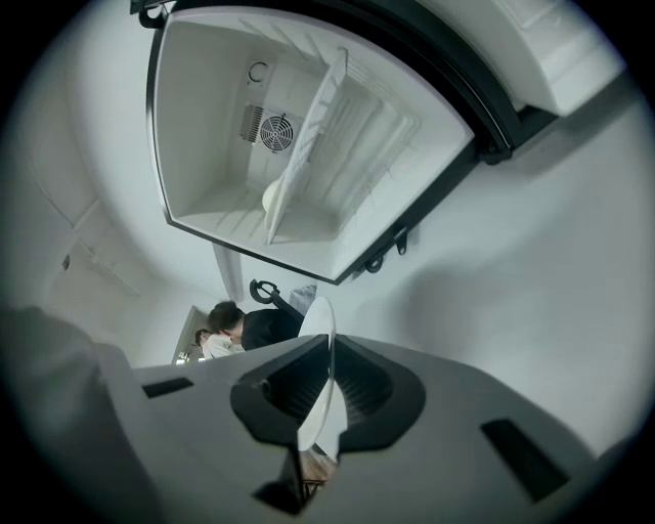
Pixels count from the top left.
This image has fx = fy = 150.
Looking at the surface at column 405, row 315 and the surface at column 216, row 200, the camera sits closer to the surface at column 405, row 315.
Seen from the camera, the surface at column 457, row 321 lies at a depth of 146 millimeters.
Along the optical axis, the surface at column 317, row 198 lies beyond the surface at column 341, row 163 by 81 millimeters.
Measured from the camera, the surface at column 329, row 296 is 547 millimeters away.
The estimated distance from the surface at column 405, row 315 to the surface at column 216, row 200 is 486 millimeters.
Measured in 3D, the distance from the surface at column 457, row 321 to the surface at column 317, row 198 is 430 millimeters.
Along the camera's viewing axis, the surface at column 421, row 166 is 194 millimeters out.
